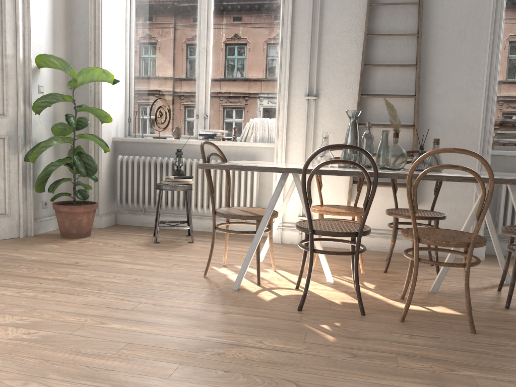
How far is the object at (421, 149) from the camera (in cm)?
286.9
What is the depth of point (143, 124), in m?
4.71
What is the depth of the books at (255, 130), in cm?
457.5
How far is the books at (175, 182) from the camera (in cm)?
418.5
